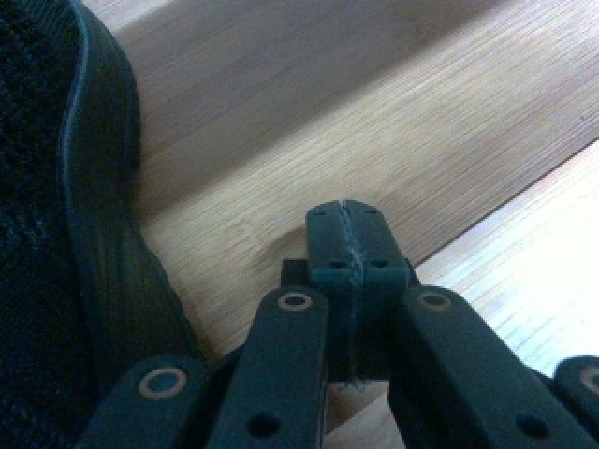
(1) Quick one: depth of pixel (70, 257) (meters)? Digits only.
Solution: 0.09
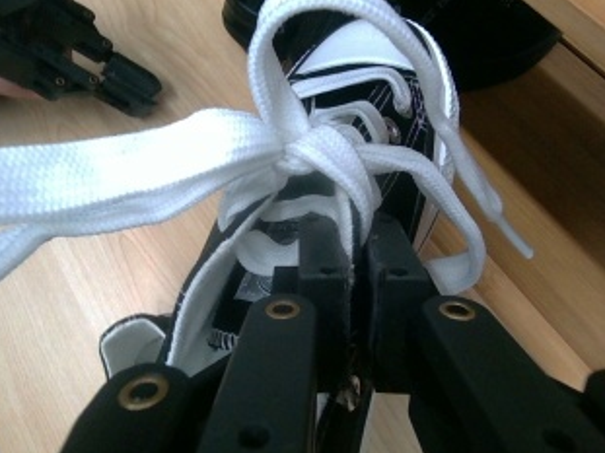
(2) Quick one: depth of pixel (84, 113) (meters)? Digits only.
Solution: 0.35
